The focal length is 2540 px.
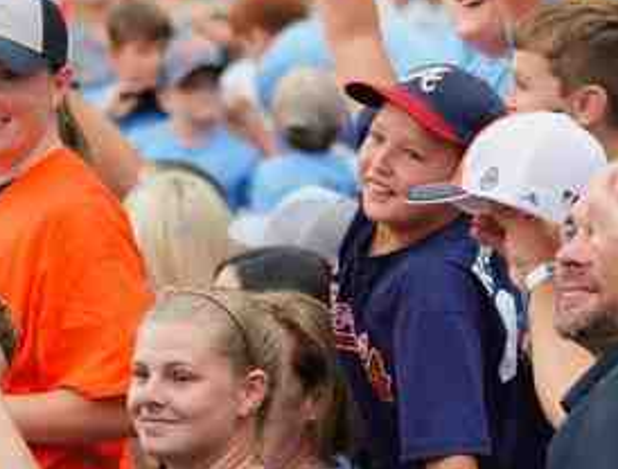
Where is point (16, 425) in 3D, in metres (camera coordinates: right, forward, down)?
(-0.49, 4.27, 0.32)

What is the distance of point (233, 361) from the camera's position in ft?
13.6

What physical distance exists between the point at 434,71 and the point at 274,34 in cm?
388

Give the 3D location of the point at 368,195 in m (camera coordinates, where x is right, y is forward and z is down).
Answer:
(0.11, 4.52, -0.07)

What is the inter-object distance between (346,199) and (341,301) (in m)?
1.40

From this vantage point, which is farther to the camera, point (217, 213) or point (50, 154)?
point (217, 213)

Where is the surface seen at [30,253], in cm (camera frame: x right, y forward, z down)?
(-49, 445, 3)

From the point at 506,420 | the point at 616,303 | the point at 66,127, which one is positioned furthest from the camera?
the point at 66,127

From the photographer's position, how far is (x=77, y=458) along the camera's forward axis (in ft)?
14.8

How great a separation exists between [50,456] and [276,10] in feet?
13.6

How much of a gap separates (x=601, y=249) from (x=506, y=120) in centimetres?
112

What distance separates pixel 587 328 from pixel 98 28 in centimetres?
523

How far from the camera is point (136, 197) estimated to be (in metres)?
5.83

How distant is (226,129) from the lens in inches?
317

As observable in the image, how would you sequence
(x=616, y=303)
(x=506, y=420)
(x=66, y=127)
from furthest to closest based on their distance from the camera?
1. (x=66, y=127)
2. (x=506, y=420)
3. (x=616, y=303)

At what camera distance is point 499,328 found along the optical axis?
446 cm

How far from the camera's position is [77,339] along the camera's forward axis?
4444mm

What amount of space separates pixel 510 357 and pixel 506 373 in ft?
0.10

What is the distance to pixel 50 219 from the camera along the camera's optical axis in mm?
4489

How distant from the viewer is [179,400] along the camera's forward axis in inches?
161

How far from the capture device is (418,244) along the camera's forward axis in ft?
14.7

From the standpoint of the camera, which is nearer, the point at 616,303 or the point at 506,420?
the point at 616,303

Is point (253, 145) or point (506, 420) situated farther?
point (253, 145)
